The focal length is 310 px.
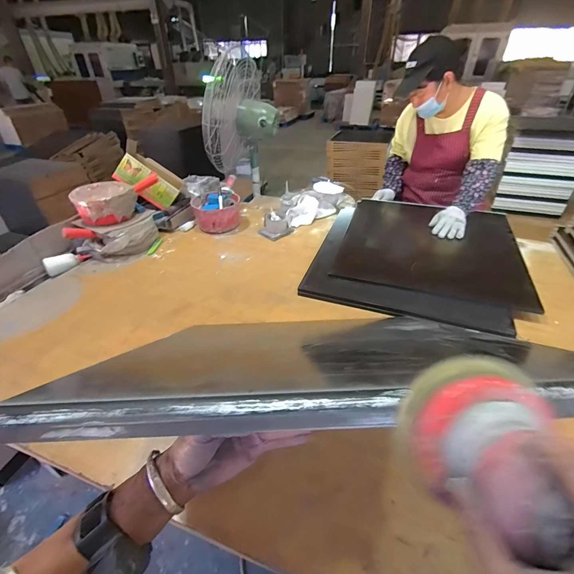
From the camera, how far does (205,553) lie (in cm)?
105.1

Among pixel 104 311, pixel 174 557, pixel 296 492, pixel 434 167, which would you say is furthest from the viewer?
pixel 434 167

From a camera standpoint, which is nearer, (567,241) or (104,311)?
(104,311)

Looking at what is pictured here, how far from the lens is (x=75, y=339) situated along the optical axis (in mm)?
803

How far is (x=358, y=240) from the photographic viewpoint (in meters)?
1.09

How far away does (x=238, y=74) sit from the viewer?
132.6 cm

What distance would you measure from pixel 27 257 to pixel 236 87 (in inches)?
41.61

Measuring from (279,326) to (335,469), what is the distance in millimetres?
332

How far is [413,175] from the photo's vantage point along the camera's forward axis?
56.25 inches

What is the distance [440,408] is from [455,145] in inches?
54.31

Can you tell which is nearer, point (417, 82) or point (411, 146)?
point (417, 82)

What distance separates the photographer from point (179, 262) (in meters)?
1.10

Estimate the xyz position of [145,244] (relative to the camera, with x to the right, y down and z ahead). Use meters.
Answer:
(-0.531, -0.162, 1.159)

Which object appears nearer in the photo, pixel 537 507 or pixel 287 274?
pixel 537 507

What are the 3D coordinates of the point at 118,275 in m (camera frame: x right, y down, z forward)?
(-0.552, -0.039, 1.010)

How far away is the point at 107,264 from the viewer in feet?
3.64

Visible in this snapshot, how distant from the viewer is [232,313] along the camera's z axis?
883mm

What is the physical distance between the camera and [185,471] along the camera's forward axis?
276 mm

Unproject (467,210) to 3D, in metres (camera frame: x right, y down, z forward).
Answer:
(0.664, -0.283, 1.133)

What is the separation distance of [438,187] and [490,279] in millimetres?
685

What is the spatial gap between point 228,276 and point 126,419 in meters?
0.80

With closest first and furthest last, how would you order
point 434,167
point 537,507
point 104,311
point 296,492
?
point 537,507 → point 296,492 → point 104,311 → point 434,167

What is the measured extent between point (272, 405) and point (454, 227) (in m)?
1.08
